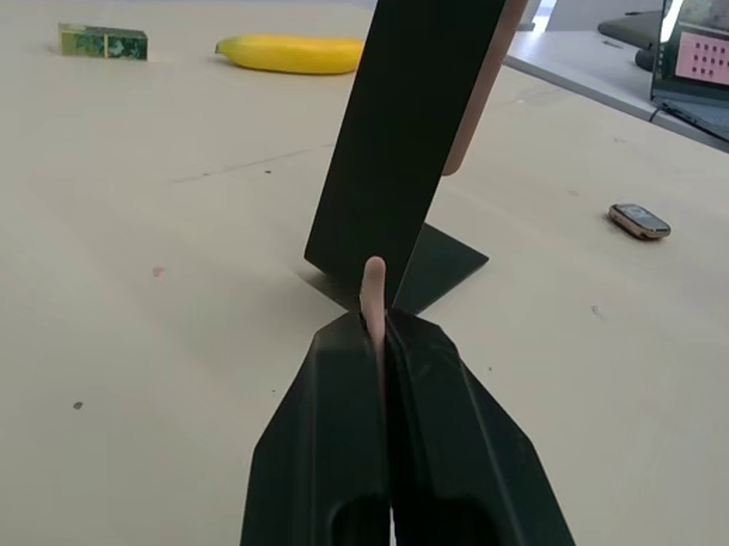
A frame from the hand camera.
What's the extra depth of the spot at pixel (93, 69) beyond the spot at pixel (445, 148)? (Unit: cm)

Subtracting the depth of the spot at pixel (445, 148) from that of the spot at pixel (93, 69) gives 23.1 centimeters.

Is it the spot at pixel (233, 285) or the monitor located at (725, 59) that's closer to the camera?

Out of the spot at pixel (233, 285) and the monitor located at (725, 59), closest to the camera is the spot at pixel (233, 285).

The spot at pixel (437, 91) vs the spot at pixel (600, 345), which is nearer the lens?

Between the spot at pixel (437, 91) and the spot at pixel (600, 345), the lens is nearest to the spot at pixel (437, 91).

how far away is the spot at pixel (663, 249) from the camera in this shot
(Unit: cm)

Measured from the camera, the spot at pixel (663, 249) is 41.2 centimeters away.

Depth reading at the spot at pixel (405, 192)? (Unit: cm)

The distance from the camera to the spot at pixel (405, 192) is 21.7 centimeters.

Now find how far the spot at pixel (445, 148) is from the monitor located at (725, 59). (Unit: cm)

The vector from the monitor located at (725, 59) to the spot at pixel (445, 148) has a length of 116.3 centimeters.

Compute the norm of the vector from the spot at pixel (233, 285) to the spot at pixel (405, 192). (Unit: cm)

The spot at pixel (233, 285) and the spot at pixel (405, 192) sit about 9.3 centimeters from each other.

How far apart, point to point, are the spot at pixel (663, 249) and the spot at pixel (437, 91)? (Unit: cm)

Taking depth into account, the spot at pixel (663, 249) and the spot at pixel (437, 91) are 29.2 centimeters apart.

